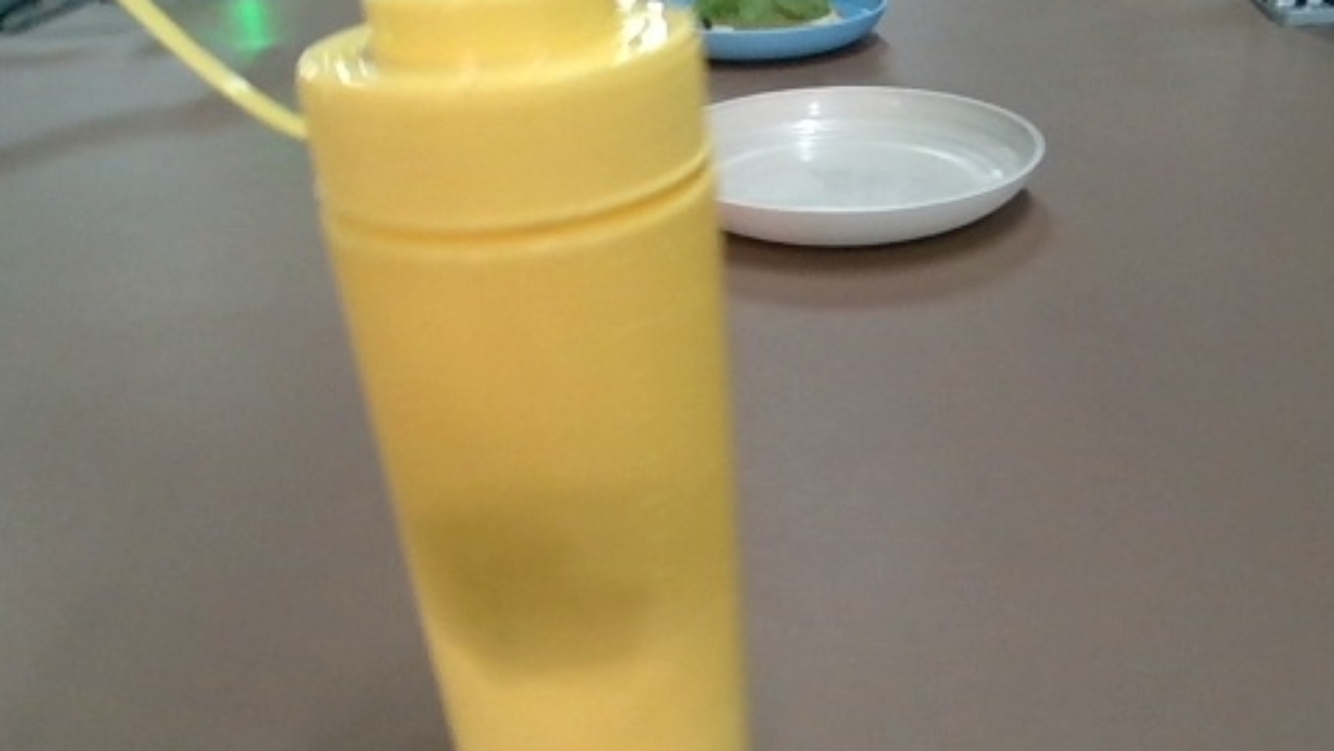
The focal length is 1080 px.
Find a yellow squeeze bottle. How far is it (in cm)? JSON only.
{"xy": [507, 134], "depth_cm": 13.8}
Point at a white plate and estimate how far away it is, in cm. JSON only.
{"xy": [829, 168], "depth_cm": 56.1}
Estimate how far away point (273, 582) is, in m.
0.311
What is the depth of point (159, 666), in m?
0.283
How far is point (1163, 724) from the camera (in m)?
0.246
